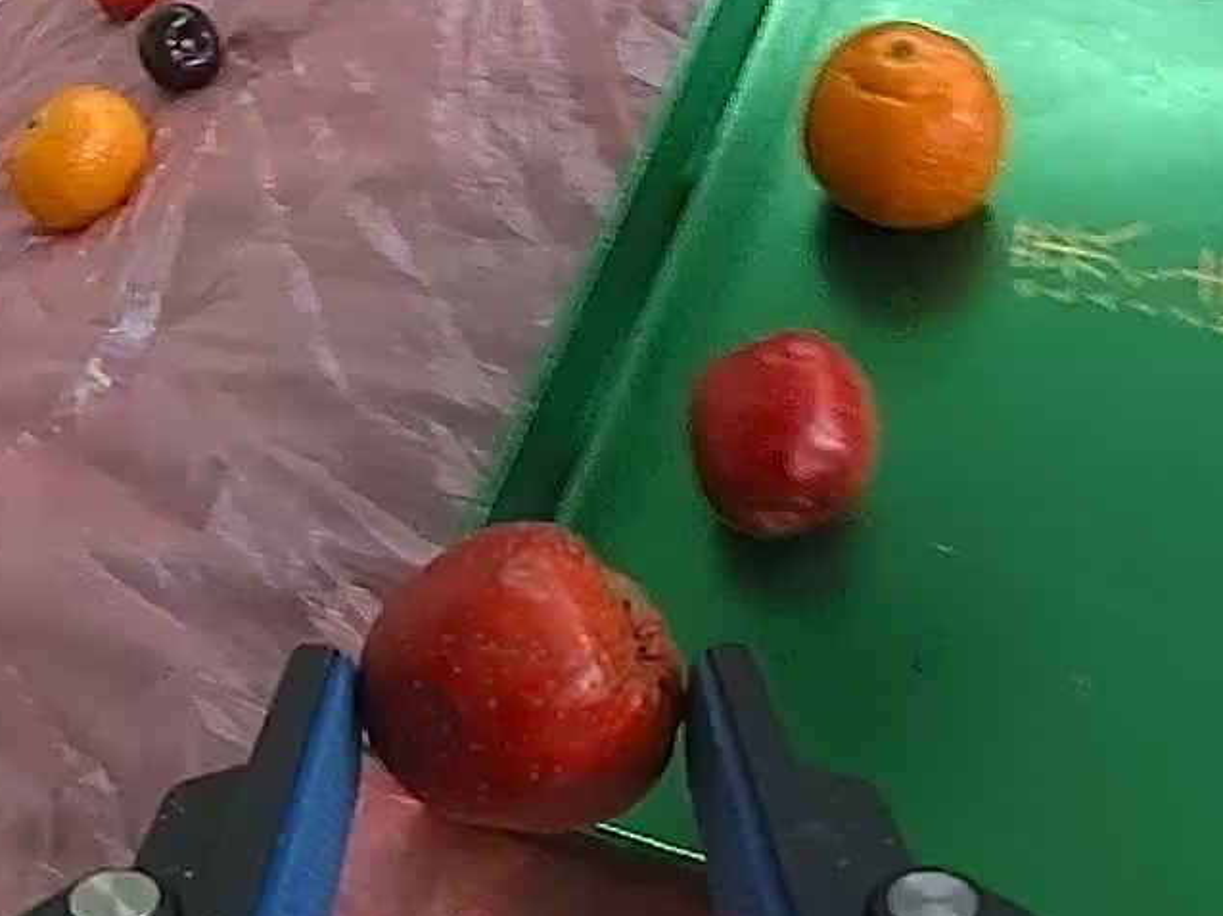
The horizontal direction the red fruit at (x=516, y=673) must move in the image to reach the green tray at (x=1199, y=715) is right.
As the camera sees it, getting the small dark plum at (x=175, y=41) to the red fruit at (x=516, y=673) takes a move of 10.9 cm right, 13.4 cm down and 24.6 cm back.
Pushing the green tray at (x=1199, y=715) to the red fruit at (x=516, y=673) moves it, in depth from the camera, closer
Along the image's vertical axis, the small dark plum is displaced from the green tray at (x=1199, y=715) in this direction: up.
